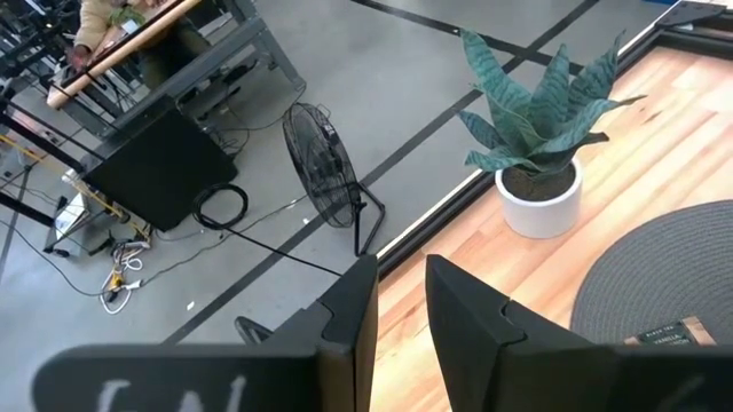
The left/right displacement of the potted plant @ column 538, row 133 relative to the tool tip is 16 cm to the right.
The separation between the fingertips and the white pot @ column 541, row 219 measures 37 cm.
